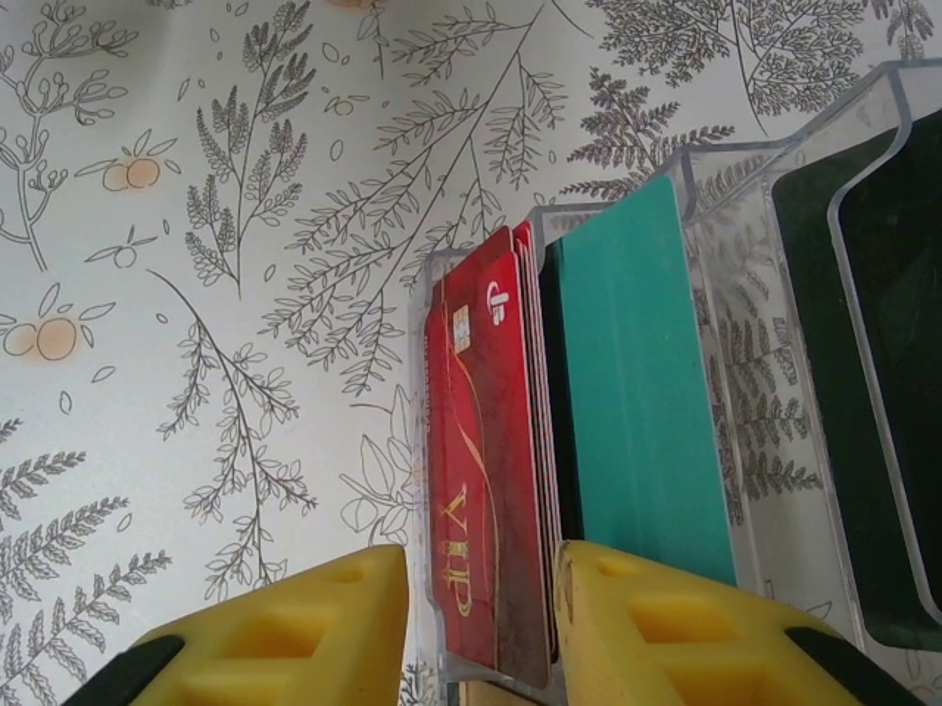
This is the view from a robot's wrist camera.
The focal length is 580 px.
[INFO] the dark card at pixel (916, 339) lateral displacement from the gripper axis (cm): 6.9 right
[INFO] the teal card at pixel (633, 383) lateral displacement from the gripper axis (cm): 3.0 right
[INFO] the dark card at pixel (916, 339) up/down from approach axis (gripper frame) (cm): 3.5 up
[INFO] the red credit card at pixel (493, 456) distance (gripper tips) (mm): 34
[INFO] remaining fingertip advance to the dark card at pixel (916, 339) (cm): 1.3
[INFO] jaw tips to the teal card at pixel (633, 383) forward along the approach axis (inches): 1.1
